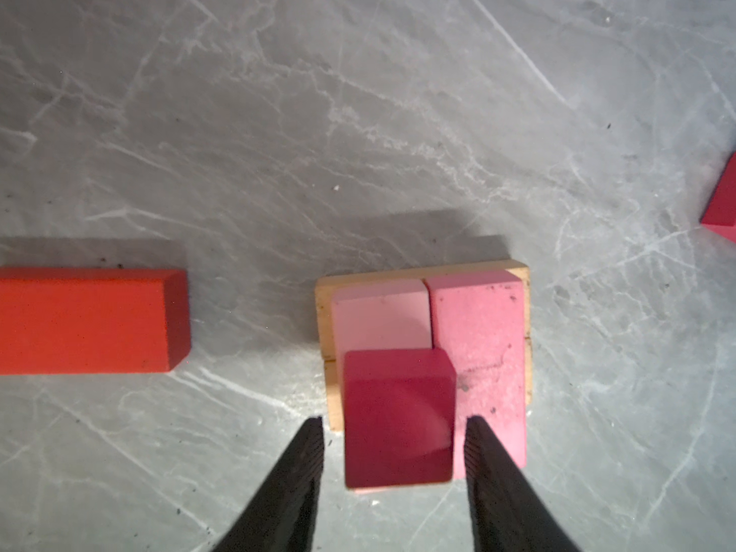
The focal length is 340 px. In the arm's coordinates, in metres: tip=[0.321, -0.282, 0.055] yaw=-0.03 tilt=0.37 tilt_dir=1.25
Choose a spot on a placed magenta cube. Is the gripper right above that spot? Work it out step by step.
Placed magenta cube: at (399, 384)
Spot straight below the gripper: (392, 439)
Error right in the picture ~ 0.000 m
Error up in the picture ~ 0.017 m
Picture right, in the arm's axes = (cos(yaw), sin(yaw)) = (cos(-0.03), sin(-0.03)) = (1.000, -0.030)
Picture up, in the arm's axes = (-sin(yaw), cos(yaw)) = (0.030, 1.000)
Move = error right * picture right + error up * picture up = 0.000 * (1.000, -0.030) + 0.017 * (0.030, 1.000) = (0.001, 0.017) m
Target = tip + move = (0.321, -0.282) + (0.001, 0.017) = (0.322, -0.265) m
Distance to move = sqrt(0.001**2 + 0.017**2) = 0.017 m
Lined up (within 0.02 m)? 0.017 < 0.02, so yes
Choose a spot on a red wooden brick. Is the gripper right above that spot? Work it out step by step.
Red wooden brick: at (39, 319)
Spot straight below the gripper: (392, 439)
Error right in the picture ~ -0.108 m
Error up in the picture ~ 0.027 m
Picture right, in the arm's axes = (cos(yaw), sin(yaw)) = (cos(-0.03), sin(-0.03)) = (1.000, -0.030)
Picture up, in the arm's axes = (-sin(yaw), cos(yaw)) = (0.030, 1.000)
Move = error right * picture right + error up * picture up = -0.108 * (1.000, -0.030) + 0.027 * (0.030, 1.000) = (-0.107, 0.030) m
Target = tip + move = (0.321, -0.282) + (-0.107, 0.030) = (0.214, -0.252) m
Distance to move = sqrt((-0.107)**2 + 0.030**2) = 0.111 m
Lined up (within 0.02 m)? 0.111 >= 0.02, so no
